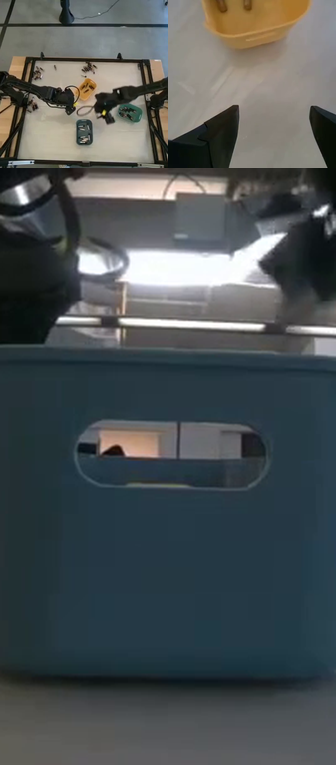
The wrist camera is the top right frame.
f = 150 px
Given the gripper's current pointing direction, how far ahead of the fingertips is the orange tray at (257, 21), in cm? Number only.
11
